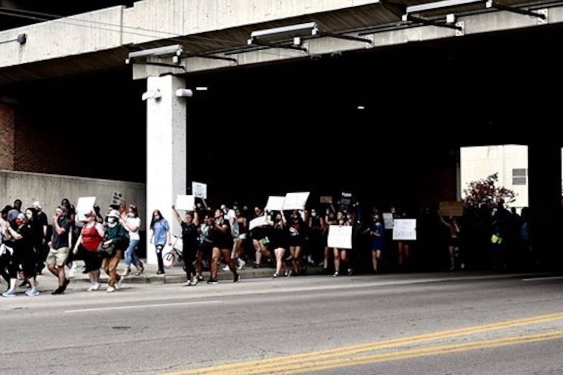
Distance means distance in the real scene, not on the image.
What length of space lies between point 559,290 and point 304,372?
1086 centimetres

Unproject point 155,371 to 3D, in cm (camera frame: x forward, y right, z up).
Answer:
(948, -120, -174)

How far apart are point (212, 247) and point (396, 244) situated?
310 inches

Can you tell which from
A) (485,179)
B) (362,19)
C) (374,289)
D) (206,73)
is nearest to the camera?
(374,289)

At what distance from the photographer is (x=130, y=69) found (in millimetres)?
31856

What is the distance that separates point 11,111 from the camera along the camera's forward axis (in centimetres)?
3546

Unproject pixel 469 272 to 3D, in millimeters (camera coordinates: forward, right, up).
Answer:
(26921, 5002, -2268)

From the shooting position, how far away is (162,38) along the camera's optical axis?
2765cm

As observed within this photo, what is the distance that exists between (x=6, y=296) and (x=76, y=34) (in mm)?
12803

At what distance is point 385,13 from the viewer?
23.4 meters

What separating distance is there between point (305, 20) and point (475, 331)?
13889mm

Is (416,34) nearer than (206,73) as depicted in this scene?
Yes

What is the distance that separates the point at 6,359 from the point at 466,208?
76.5ft

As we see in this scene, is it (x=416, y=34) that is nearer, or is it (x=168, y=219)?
(x=416, y=34)

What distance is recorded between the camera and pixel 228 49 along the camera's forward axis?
89.0 feet

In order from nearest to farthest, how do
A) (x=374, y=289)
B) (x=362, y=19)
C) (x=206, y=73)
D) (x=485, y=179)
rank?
1. (x=374, y=289)
2. (x=362, y=19)
3. (x=206, y=73)
4. (x=485, y=179)

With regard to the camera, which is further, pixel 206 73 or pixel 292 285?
pixel 206 73

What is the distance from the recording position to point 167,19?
2771cm

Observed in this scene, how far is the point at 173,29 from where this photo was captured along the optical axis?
90.2 feet

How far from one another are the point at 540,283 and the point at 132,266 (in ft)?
37.7

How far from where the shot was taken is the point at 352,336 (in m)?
12.0

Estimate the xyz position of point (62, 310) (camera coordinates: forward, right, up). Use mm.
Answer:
(15561, -3416, -1919)

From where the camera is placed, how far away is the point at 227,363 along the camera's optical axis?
32.6ft
